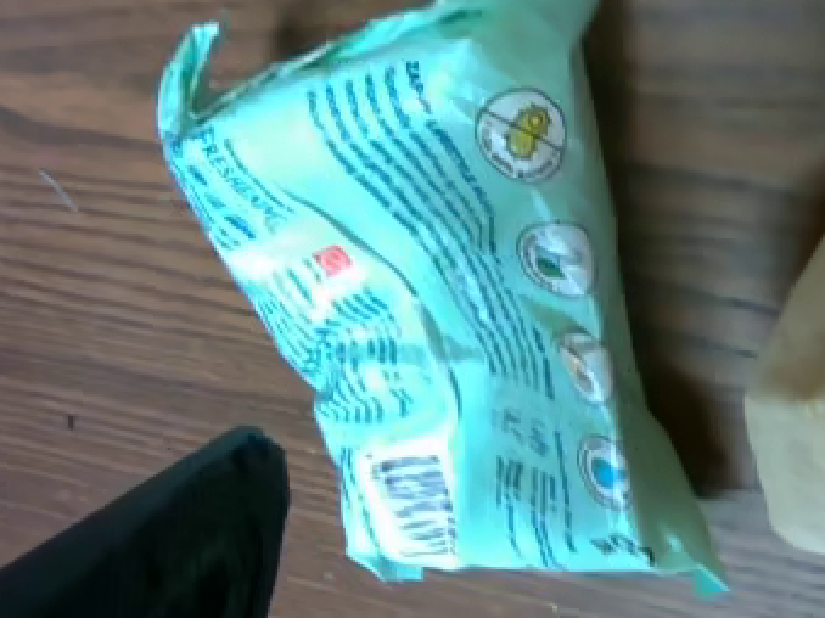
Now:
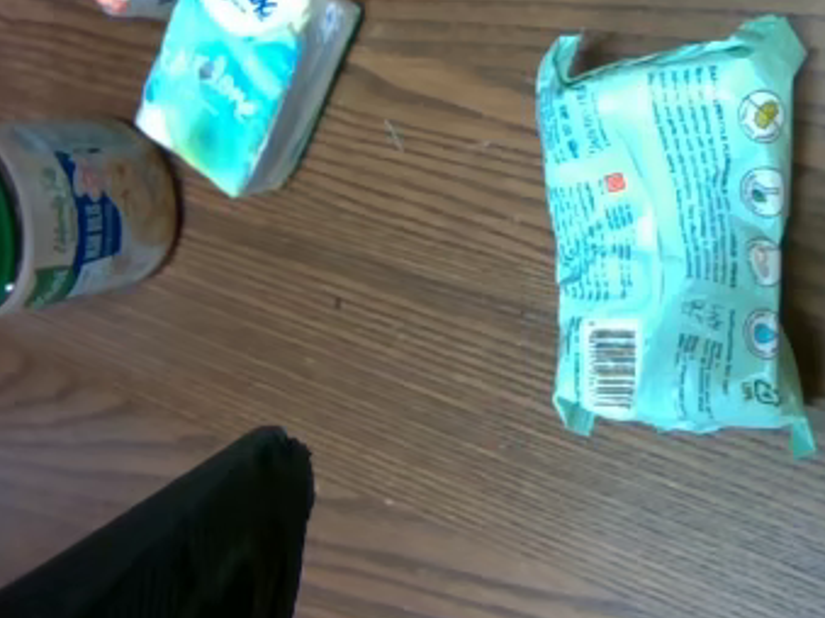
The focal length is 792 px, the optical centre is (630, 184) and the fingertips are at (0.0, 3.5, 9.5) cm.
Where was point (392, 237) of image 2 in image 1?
[105, 330]
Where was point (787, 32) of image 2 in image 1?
out of view
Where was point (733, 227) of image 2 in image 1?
[529, 311]
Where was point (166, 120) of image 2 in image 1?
out of view
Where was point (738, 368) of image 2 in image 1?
[582, 518]
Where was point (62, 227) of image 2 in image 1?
out of view
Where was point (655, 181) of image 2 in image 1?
[392, 250]
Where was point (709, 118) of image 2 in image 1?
[433, 152]
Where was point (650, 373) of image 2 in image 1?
[470, 511]
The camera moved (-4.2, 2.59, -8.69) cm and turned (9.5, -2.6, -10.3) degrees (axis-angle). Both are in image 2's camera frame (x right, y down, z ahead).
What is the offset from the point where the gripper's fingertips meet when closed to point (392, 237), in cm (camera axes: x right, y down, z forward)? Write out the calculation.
In image 1: (105, 330)
Lens distortion: small
With the camera's turn undone = (105, 330) rotated by (-9.5, 2.6, 10.3) degrees = (109, 368)
Disparity in x = 109 - 392 = -283 px
Pixels from centre = 109 - 630 = -521 px
Depth = (focal length · move right - pixels from centre · move ahead) / disparity = (792 · (-4.2) - (-521) · (-8.69)) / (-283) = (-3326.4 - 4527.49) / (-283) = -7853.89 / (-283) = 27.8 cm
Right of the camera = (x - centre x) · depth / focal length = (392 - 630) · 27.8 / 792 = -8.4 cm
Down from the camera = (y - centre y) · depth / focal length = (237 - 184) · 27.8 / 792 = 1.9 cm
From the fingertips = (right, down, depth) - fingertips = (-8.4, 1.9, 27.8) - (0.0, 3.5, 9.5) = (-8.4, -1.6, 18.3) cm
Would closing now pinch that exact spot? no
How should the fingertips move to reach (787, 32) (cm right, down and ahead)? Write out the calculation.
In image 1: out of view, so can't triangulate
Depth ≈ 20.3 cm
Right of the camera = (x - centre x) · depth / focal length = (787 - 630) · 20.3 / 792 = 4.0 cm
Down from the camera = (y - centre y) · depth / focal length = (32 - 184) · 20.3 / 792 = -3.9 cm
From the fingertips = (right, down, depth) - fingertips = (4.0, -3.9, 20.3) - (0.0, 3.5, 9.5) = (4.0, -7.4, 10.8) cm
Would closing now pinch that exact spot? no
